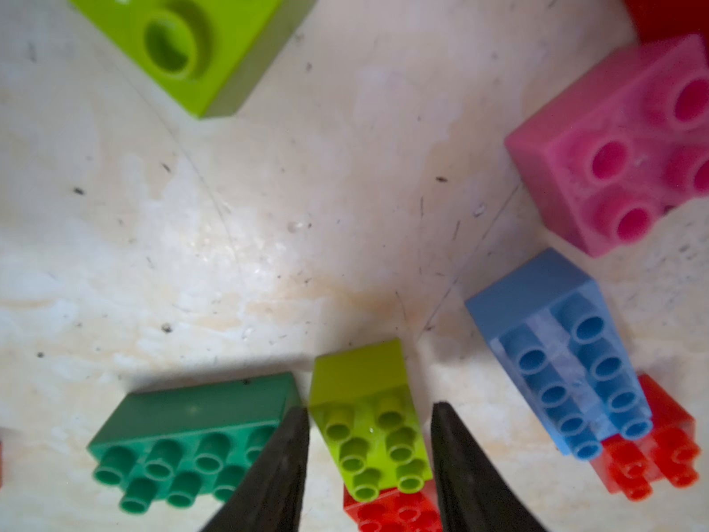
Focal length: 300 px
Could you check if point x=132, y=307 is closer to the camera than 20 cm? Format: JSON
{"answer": true}

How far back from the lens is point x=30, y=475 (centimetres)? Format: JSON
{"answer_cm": 13.4}

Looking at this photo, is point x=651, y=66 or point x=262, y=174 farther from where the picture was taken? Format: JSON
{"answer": "point x=262, y=174"}

